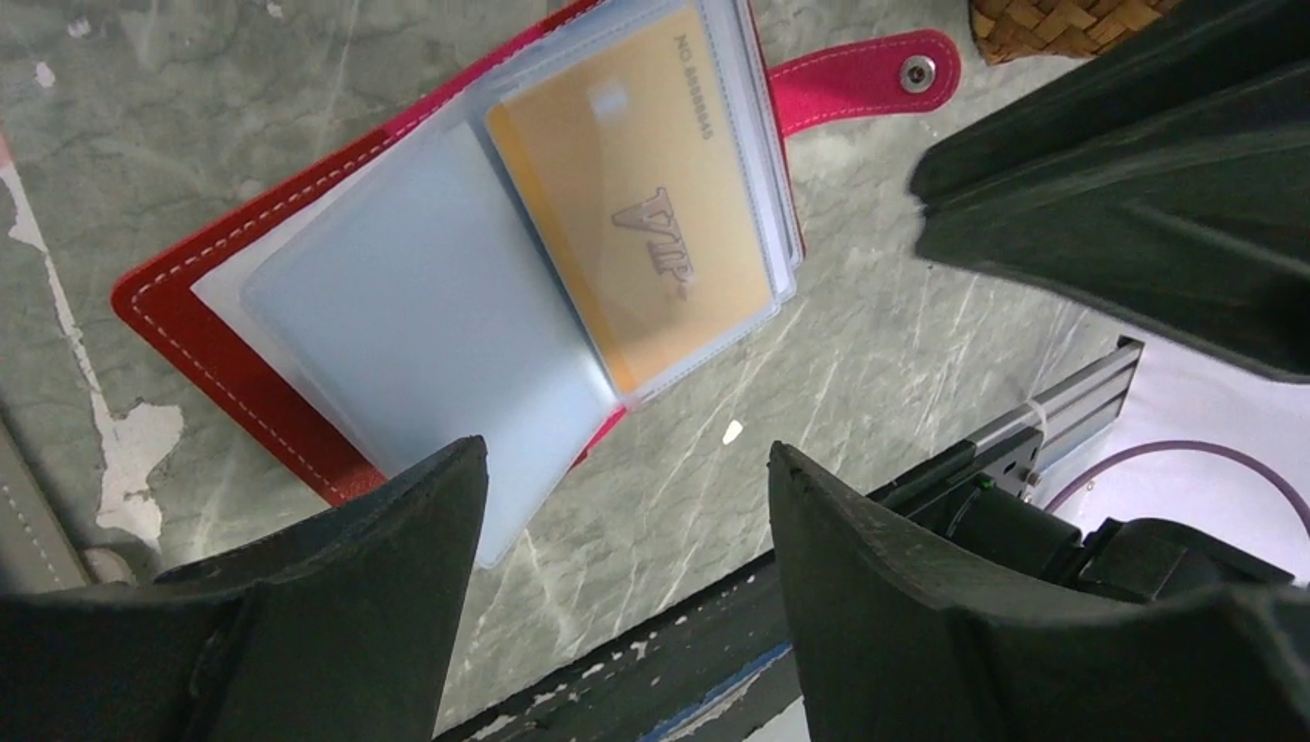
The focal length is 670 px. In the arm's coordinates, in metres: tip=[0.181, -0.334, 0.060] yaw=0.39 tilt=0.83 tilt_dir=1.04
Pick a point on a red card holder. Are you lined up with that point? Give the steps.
Red card holder: at (853, 81)
Going straight down, the gripper lands at: (545, 401)
Error right in the image ~ 0.098 m
Error up in the image ~ 0.076 m
Image right, in the arm's axes = (cos(yaw), sin(yaw)) = (cos(0.39), sin(0.39)) = (0.925, 0.380)
Image up, in the arm's axes = (-sin(yaw), cos(yaw)) = (-0.380, 0.925)
Move = error right * image right + error up * image up = 0.098 * (0.925, 0.380) + 0.076 * (-0.380, 0.925) = (0.062, 0.108) m
Target = tip + move = (0.181, -0.334) + (0.062, 0.108) = (0.243, -0.226) m
Length of the move = sqrt(0.062**2 + 0.108**2) = 0.125 m
Lined up (within 0.02 m)? 0.125 >= 0.02, so no
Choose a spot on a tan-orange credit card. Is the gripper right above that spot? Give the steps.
Tan-orange credit card: at (612, 138)
Going straight down, the gripper lands at: (545, 401)
Error right in the image ~ 0.017 m
Error up in the image ~ 0.063 m
Image right, in the arm's axes = (cos(yaw), sin(yaw)) = (cos(0.39), sin(0.39)) = (0.925, 0.380)
Image up, in the arm's axes = (-sin(yaw), cos(yaw)) = (-0.380, 0.925)
Move = error right * image right + error up * image up = 0.017 * (0.925, 0.380) + 0.063 * (-0.380, 0.925) = (-0.008, 0.065) m
Target = tip + move = (0.181, -0.334) + (-0.008, 0.065) = (0.173, -0.269) m
Length of the move = sqrt((-0.008)**2 + 0.065**2) = 0.065 m
Lined up (within 0.02 m)? 0.065 >= 0.02, so no
